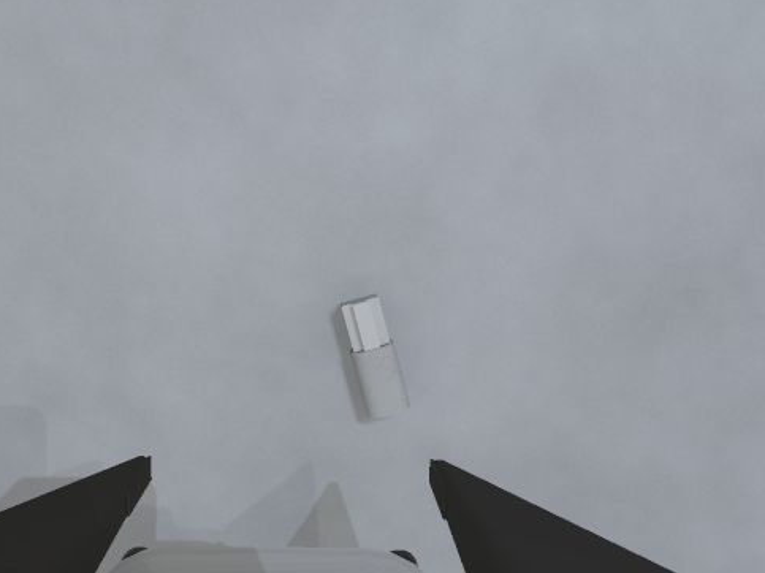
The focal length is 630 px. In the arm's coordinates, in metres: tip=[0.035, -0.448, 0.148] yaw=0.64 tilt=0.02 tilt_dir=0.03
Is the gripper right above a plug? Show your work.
Plug: pixel (374, 358)
Spot straight below the gripper: (297, 385)
Error right in the picture ≈ 0.024 m
Error up in the picture ≈ 0.012 m
Picture right, in the arm's axes = (cos(yaw), sin(yaw)) = (cos(0.64), sin(0.64)) = (0.802, 0.597)
Picture up, in the arm's axes = (-sin(yaw), cos(yaw)) = (-0.597, 0.802)
Move = error right · picture right + error up · picture up = 0.024 · (0.802, 0.597) + 0.012 · (-0.597, 0.802) = (0.012, 0.024) m
Goal = tip + move = (0.035, -0.448) + (0.012, 0.024) = (0.047, -0.424) m
Length of the move = √(0.012² + 0.024²) = 0.027 m
Lined up (within 0.02 m)? 0.027 ≥ 0.02, so no
